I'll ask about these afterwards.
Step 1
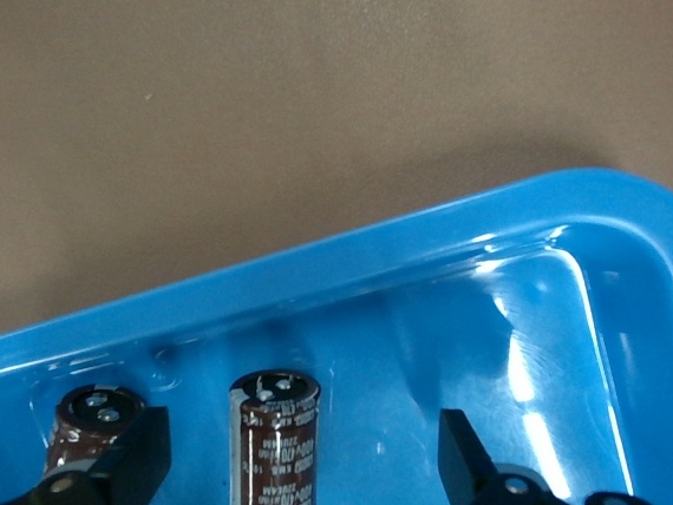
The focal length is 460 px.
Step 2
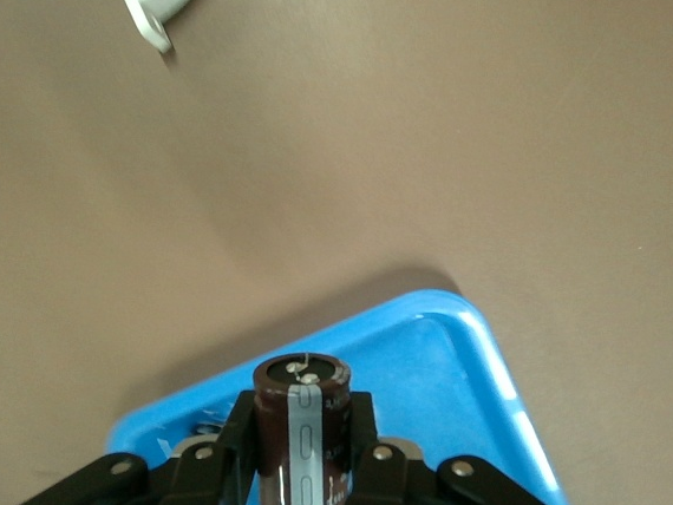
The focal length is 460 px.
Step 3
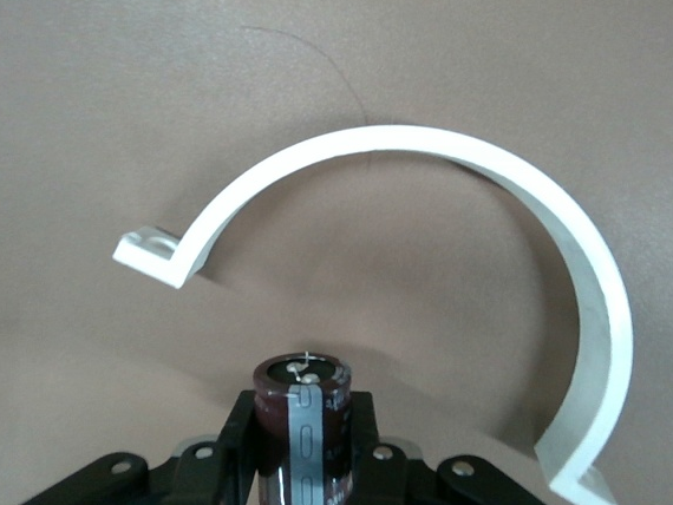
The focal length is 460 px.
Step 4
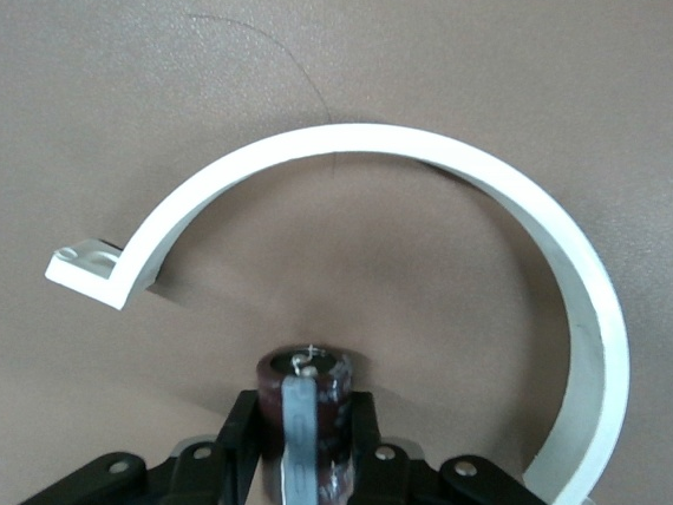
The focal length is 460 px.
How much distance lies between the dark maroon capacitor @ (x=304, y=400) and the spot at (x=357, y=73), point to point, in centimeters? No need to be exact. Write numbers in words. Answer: Ten centimetres
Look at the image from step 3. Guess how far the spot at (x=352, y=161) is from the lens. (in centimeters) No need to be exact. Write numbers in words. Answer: Sixteen centimetres
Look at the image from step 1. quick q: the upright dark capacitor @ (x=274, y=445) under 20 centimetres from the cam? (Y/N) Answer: Y
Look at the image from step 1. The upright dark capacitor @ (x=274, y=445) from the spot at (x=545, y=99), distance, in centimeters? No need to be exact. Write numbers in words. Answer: Thirteen centimetres
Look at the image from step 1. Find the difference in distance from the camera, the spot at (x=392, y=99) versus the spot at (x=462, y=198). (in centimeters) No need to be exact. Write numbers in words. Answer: Three centimetres
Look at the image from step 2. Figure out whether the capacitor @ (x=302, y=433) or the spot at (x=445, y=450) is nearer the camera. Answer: The capacitor @ (x=302, y=433)
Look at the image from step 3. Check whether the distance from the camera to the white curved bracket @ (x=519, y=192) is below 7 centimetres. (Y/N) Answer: N
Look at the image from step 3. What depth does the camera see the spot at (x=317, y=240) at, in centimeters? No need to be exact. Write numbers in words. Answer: Seventeen centimetres
